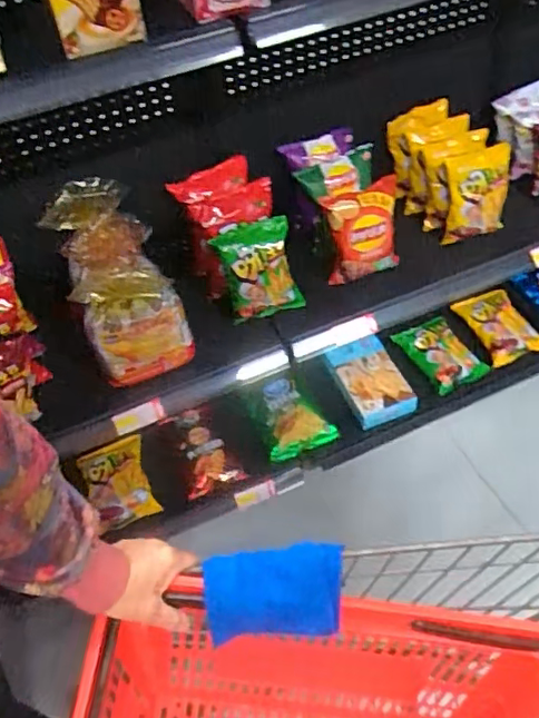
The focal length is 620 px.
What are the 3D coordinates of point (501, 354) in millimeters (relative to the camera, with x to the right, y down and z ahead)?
(532, -14, 1461)

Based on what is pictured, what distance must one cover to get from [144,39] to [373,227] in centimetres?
55.7

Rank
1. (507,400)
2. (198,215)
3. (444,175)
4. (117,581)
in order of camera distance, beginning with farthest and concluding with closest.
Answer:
1. (507,400)
2. (444,175)
3. (198,215)
4. (117,581)

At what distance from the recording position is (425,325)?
1.466 metres

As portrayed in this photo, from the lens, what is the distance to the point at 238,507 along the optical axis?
1.365 m

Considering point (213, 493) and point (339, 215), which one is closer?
point (339, 215)

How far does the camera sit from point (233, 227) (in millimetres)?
1137

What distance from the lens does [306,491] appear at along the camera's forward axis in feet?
4.508

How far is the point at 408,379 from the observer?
145.0 centimetres

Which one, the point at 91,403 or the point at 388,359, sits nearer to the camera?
the point at 91,403

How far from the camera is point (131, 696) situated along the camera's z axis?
28.30 inches

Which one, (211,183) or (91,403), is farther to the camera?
(91,403)

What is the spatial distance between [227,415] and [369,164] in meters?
0.618

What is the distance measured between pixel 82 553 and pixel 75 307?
0.777m

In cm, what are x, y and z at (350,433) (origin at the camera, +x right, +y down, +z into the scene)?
(17.3, 15.7, 137.5)

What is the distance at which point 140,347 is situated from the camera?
108.2 cm

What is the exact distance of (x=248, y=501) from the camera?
135.8 centimetres

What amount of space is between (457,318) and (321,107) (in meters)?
0.589

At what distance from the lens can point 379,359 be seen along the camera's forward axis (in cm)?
147.8

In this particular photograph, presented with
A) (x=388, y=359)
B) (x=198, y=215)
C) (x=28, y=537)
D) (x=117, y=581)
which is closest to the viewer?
(x=28, y=537)

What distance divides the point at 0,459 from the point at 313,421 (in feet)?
3.282

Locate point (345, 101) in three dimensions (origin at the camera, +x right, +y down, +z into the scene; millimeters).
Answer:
(157, -530, 1247)

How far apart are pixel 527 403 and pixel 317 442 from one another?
723 mm
